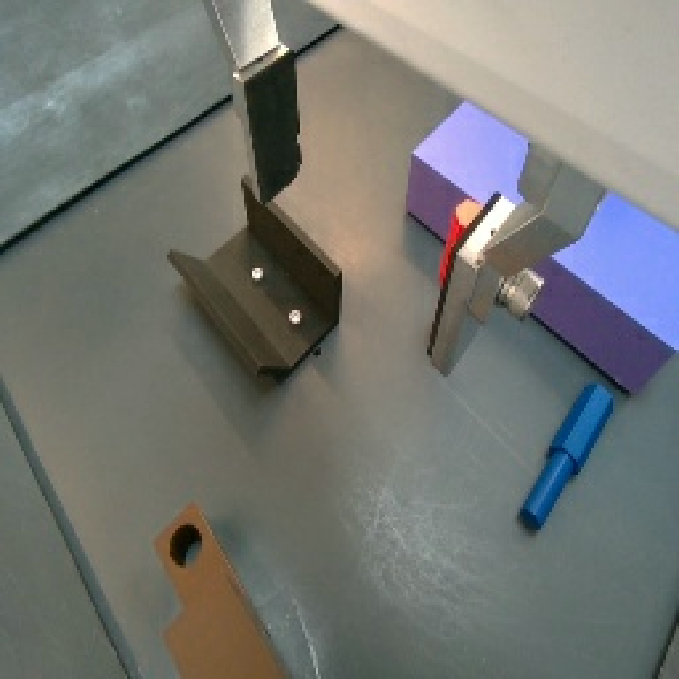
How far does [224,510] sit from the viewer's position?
29.2cm

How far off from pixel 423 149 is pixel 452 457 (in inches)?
8.11

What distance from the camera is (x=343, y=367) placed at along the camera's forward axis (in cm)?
34.2

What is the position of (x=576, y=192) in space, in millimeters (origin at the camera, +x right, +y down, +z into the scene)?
(49, -22, 82)

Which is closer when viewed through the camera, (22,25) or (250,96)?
(250,96)

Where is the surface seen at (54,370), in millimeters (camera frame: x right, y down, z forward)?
(-230, 19, 340)

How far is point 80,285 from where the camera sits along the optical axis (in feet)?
1.240

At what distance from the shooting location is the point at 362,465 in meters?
0.306

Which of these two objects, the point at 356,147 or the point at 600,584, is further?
the point at 356,147

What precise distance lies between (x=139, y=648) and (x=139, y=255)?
25.5cm

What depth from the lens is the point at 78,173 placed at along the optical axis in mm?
418

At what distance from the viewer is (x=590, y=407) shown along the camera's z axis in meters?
0.302

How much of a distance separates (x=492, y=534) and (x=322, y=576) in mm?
119

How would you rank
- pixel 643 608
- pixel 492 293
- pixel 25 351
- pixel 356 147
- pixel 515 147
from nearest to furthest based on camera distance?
pixel 492 293 < pixel 643 608 < pixel 25 351 < pixel 515 147 < pixel 356 147

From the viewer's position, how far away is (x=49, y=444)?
0.313 m

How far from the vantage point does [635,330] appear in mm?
297

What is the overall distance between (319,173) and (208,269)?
14.7 centimetres

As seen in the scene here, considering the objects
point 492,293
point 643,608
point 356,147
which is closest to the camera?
point 492,293

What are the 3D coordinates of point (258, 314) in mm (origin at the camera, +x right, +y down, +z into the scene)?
(-63, -16, 355)

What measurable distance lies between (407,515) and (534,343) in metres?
0.162

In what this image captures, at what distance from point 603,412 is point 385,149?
290 millimetres

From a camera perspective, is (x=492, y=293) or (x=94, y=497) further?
(x=94, y=497)

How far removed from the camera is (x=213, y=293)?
336 millimetres
